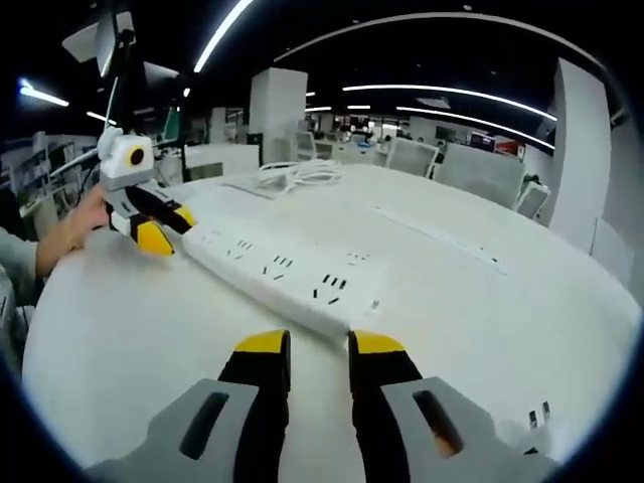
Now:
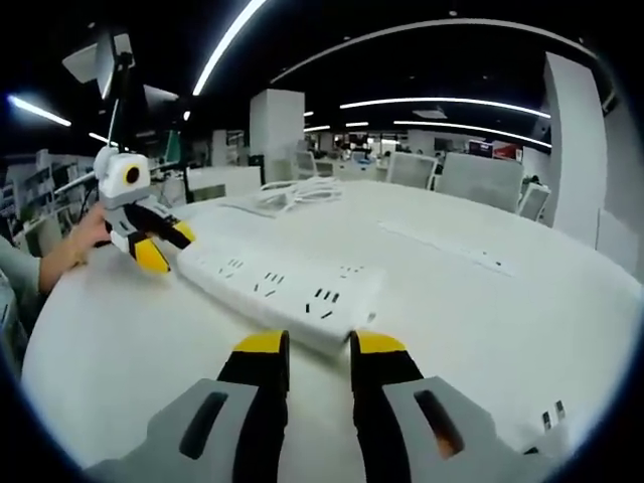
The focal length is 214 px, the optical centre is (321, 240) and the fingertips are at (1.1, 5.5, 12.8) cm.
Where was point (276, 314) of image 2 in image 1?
[283, 298]
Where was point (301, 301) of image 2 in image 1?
[309, 286]
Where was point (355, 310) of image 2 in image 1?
[361, 297]
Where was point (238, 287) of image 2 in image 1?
[247, 269]
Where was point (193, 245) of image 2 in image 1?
[196, 227]
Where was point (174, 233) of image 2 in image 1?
[175, 218]
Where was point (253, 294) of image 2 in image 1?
[261, 277]
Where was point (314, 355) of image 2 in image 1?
[320, 340]
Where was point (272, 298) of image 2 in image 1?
[280, 281]
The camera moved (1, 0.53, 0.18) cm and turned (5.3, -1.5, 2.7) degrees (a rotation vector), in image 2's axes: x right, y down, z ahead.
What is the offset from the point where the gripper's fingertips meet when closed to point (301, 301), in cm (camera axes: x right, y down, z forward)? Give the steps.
In image 1: (309, 286)
Lens distortion: small
Without the rotation = (309, 286) rotated by (-5.3, 1.5, -2.7) degrees = (317, 308)
Shift in x = 317 - 301 = 16 px
Pixels from centre = 317 - 321 = -4 px
Depth = (focal length * move right - pixels from centre * move ahead) / shift = (214 * 1 - (-4) * 0.18) / 16 = (214 - (-0.72)) / 16 = 214.72 / 16 = 13.4 cm
Right of the camera = (x - centre x) * depth / focal length = (301 - 321) * 13.4 / 214 = -1.3 cm
Down from the camera = (y - centre y) * depth / focal length = (301 - 240) * 13.4 / 214 = 3.8 cm
From the fingertips = (right, down, depth) - fingertips = (-1.3, 3.8, 13.4) - (1.1, 5.5, 12.8) = (-2.4, -1.7, 0.6) cm
Between the fingers? maybe
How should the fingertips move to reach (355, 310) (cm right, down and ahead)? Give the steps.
In image 1: (361, 297)
Lens distortion: small
Without the rotation = (361, 297) rotated by (-5.3, 1.5, -2.7) degrees = (371, 317)
Shift in x = 371 - 355 = 16 px
Pixels from centre = 371 - 321 = 50 px
Depth = (focal length * move right - pixels from centre * move ahead) / shift = (214 * 1 - 50 * 0.18) / 16 = (214 - 9) / 16 = 205 / 16 = 12.8 cm
Right of the camera ~ 2.2 cm
Down from the camera ~ 4.4 cm
From the fingertips = (right, down, depth) - fingertips = (2.2, 4.4, 12.8) - (1.1, 5.5, 12.8) = (1.1, -1.1, 0.0) cm
Between the fingers? maybe
